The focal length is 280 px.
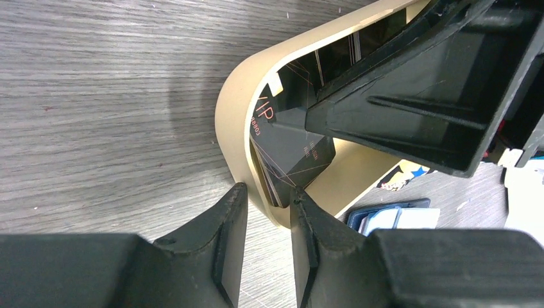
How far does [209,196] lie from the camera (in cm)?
16.5

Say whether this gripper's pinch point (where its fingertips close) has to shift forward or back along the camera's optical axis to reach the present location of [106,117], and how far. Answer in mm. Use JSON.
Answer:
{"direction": "back", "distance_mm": 26}

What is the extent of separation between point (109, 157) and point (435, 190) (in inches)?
14.03

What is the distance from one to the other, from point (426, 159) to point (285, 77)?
0.284 feet

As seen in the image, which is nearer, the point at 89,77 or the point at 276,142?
the point at 89,77

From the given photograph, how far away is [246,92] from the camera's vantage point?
0.387 feet

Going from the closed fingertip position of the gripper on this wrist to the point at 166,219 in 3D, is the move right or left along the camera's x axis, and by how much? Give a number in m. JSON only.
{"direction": "left", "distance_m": 0.056}

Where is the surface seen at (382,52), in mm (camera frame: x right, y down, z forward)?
(61, -57, 152)

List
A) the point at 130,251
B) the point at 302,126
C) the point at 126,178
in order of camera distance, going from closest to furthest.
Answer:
the point at 130,251 → the point at 126,178 → the point at 302,126

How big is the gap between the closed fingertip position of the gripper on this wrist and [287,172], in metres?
0.034

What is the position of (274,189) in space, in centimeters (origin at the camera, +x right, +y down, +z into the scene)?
(0.2, 2.1, 17.1)

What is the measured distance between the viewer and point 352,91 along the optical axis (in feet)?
0.435

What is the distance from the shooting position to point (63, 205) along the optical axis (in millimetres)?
124

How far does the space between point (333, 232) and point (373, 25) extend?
0.165 m

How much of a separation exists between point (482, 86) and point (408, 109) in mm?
28

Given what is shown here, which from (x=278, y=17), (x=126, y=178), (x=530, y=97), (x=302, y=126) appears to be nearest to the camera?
(x=530, y=97)

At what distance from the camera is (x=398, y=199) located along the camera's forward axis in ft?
0.978

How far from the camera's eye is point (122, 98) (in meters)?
0.125

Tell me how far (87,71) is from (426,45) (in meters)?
0.140

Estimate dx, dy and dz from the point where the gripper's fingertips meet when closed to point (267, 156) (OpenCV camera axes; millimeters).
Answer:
(0, -18, 19)

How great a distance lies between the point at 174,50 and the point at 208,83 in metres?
0.023

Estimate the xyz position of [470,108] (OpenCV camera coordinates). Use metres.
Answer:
(0.085, -0.020, 0.117)

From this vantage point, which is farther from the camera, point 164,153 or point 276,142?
point 276,142

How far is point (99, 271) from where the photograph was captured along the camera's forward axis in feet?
0.102

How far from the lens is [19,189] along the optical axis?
114mm

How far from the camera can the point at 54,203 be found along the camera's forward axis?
12.2 centimetres

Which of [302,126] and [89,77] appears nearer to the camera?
[89,77]
